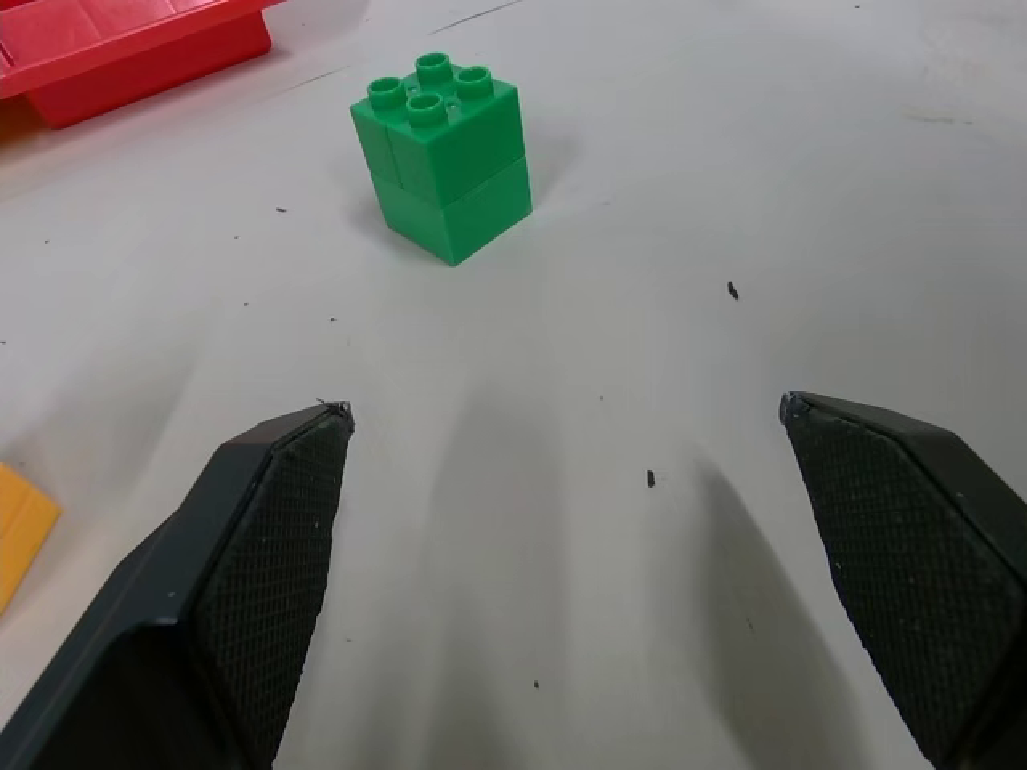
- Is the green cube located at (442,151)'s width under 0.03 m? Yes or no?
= no
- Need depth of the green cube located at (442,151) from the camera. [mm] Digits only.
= 149
